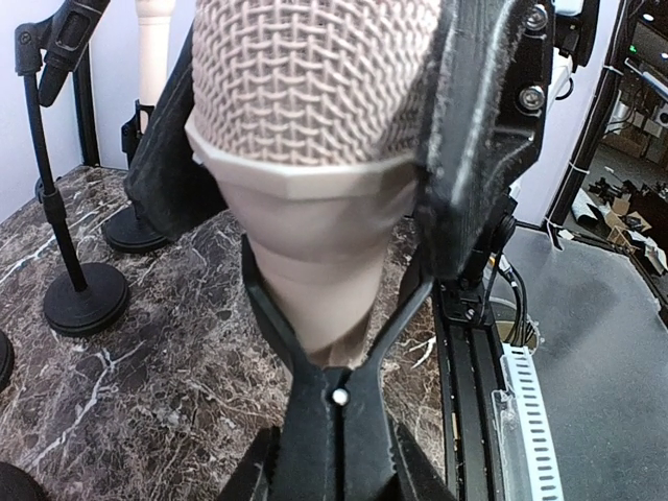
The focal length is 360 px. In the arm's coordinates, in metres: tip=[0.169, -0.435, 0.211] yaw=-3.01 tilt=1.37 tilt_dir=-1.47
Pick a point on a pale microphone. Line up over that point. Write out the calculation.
Pale microphone: at (305, 122)
Where the gripper would land: (334, 441)
Gap right in the image ≈ -0.015 m
Gap up in the image ≈ 0.003 m
Image right, in the arm's axes = (cos(yaw), sin(yaw)) = (cos(-3.01), sin(-3.01)) = (-0.991, -0.131)
Image up, in the arm's axes = (-sin(yaw), cos(yaw)) = (0.131, -0.991)
Move = gap right × image right + gap up × image up = -0.015 × (-0.991, -0.131) + 0.003 × (0.131, -0.991) = (0.015, -0.001) m
Goal = tip + move = (0.169, -0.435) + (0.015, -0.001) = (0.184, -0.436) m
Length of the move = √(0.015² + (-0.001)²) = 0.015 m
Already lined up (within 0.02 m)? 0.015 < 0.02, so yes
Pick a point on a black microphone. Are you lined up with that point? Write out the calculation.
Black microphone: at (75, 21)
Where the gripper would land: (334, 441)
Gap right in the image ≈ -0.211 m
Gap up in the image ≈ 0.214 m
Image right, in the arm's axes = (cos(yaw), sin(yaw)) = (cos(-3.01), sin(-3.01)) = (-0.991, -0.131)
Image up, in the arm's axes = (-sin(yaw), cos(yaw)) = (0.131, -0.991)
Move = gap right × image right + gap up × image up = -0.211 × (-0.991, -0.131) + 0.214 × (0.131, -0.991) = (0.237, -0.184) m
Goal = tip + move = (0.169, -0.435) + (0.237, -0.184) = (0.406, -0.619) m
Length of the move = √(0.237² + (-0.184)²) = 0.300 m
Lined up (within 0.02 m)? 0.300 ≥ 0.02, so no
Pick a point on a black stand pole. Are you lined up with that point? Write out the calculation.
Black stand pole: at (87, 297)
Where the gripper would land: (334, 441)
Gap right in the image ≈ -0.250 m
Gap up in the image ≈ 0.202 m
Image right, in the arm's axes = (cos(yaw), sin(yaw)) = (cos(-3.01), sin(-3.01)) = (-0.991, -0.131)
Image up, in the arm's axes = (-sin(yaw), cos(yaw)) = (0.131, -0.991)
Move = gap right × image right + gap up × image up = -0.250 × (-0.991, -0.131) + 0.202 × (0.131, -0.991) = (0.274, -0.167) m
Goal = tip + move = (0.169, -0.435) + (0.274, -0.167) = (0.443, -0.602) m
Length of the move = √(0.274² + (-0.167)²) = 0.321 m
Lined up (within 0.02 m)? 0.321 ≥ 0.02, so no
